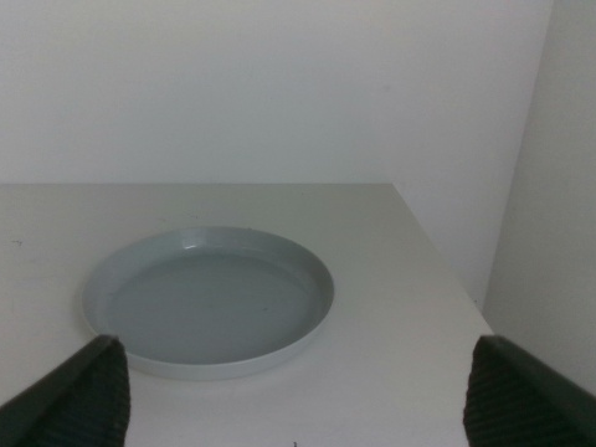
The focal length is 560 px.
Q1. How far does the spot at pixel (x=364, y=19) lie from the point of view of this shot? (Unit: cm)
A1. 57.8 centimetres

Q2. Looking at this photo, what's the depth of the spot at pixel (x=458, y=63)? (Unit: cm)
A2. 61.2 centimetres

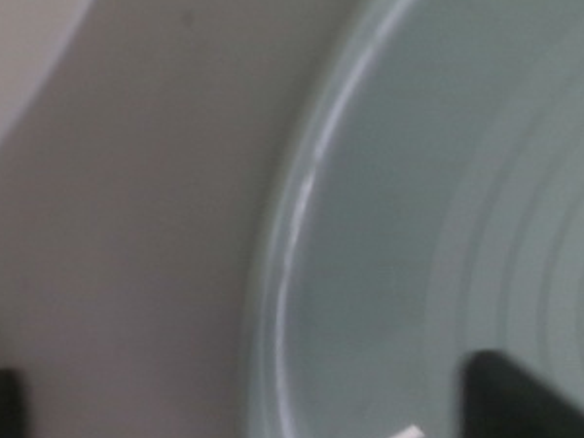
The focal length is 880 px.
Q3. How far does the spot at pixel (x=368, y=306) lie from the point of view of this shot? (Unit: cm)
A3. 12.8 centimetres

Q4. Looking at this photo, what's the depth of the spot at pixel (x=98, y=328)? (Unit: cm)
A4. 11.3 centimetres

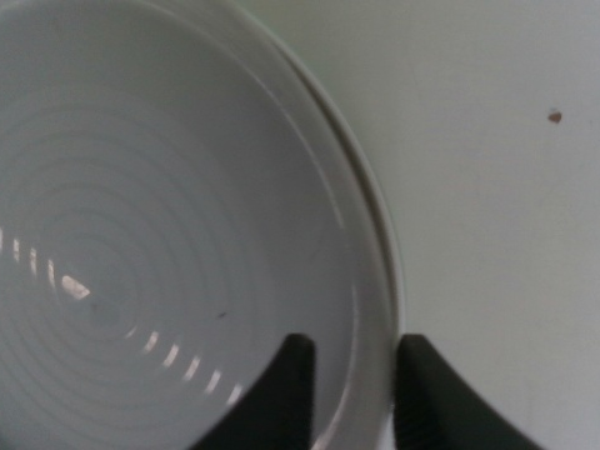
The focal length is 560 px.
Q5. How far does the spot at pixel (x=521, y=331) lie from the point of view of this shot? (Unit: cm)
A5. 13.9 centimetres

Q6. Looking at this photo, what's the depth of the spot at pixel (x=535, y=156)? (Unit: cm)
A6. 13.6 centimetres

